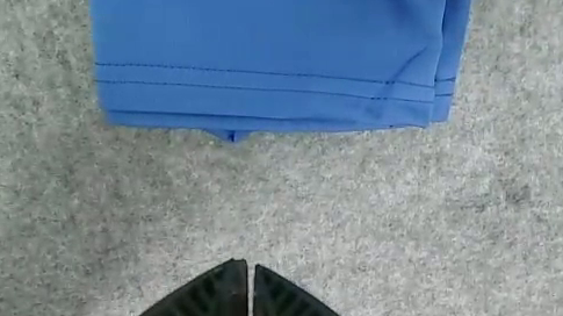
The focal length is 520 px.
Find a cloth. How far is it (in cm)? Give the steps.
Position in the image: (303, 21)
Edges: (93, 25), (466, 25)
Apparent size = 466 − 93 = 373 px
Actual size ≈ 14.9 cm
Depth = focal length × actual size / apparent size = 520 × 14.9 / 373 = 20.8 cm
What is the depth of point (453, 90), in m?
0.237
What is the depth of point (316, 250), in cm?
26.3
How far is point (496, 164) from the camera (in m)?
0.262
